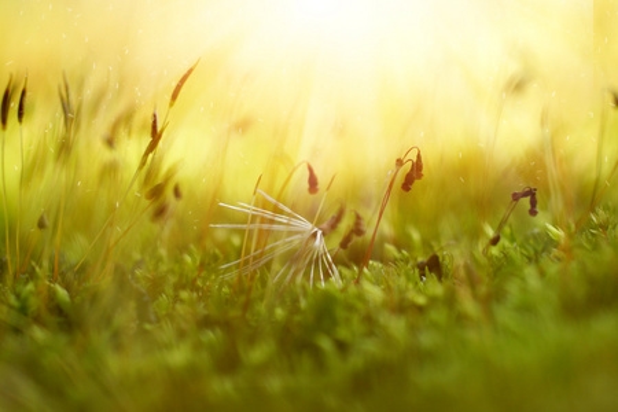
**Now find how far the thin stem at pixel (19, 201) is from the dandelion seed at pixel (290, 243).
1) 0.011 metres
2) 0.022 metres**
2

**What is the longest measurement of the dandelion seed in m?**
0.012 metres

